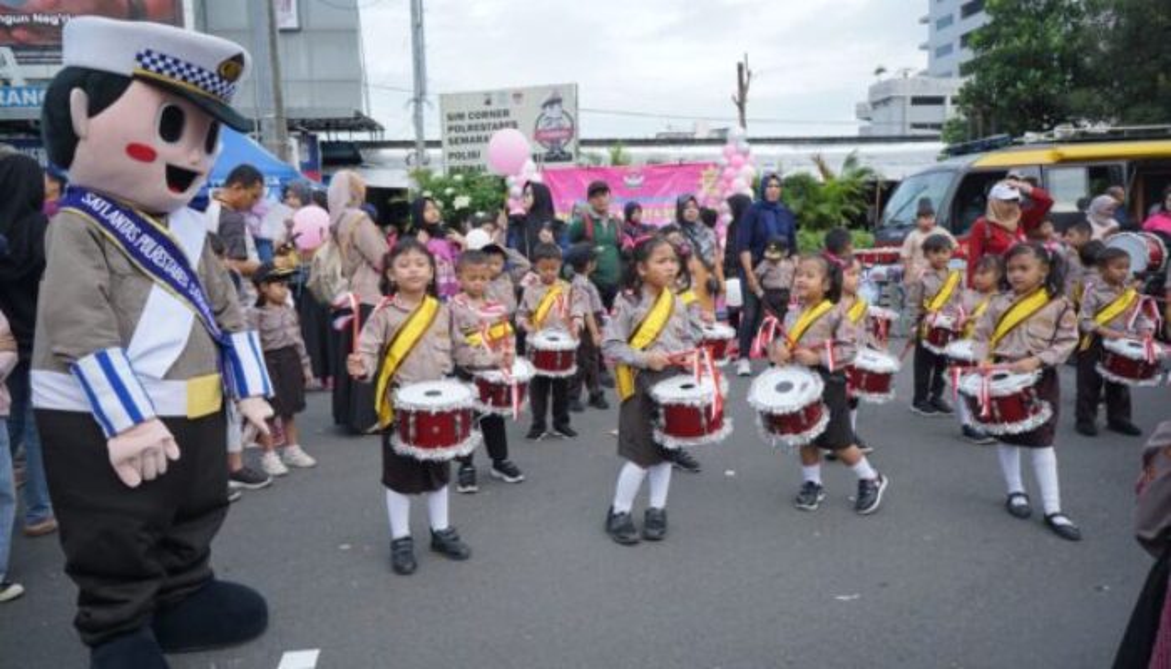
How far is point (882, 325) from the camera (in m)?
7.04
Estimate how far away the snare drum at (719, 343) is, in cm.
718.8
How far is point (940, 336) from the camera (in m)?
6.82
